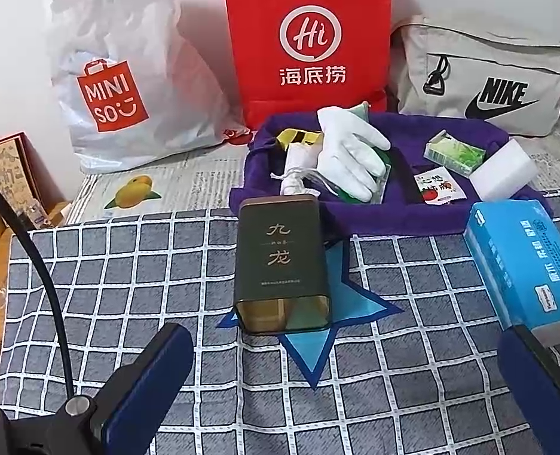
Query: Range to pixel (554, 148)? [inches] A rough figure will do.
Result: 19 inches
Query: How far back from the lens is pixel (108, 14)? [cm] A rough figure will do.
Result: 35 centimeters
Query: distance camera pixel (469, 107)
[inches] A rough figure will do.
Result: 19 inches
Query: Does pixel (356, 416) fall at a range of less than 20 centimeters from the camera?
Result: no
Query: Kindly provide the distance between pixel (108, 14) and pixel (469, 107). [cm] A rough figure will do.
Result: 52 centimeters
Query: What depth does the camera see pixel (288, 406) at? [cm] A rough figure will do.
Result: 28 centimeters
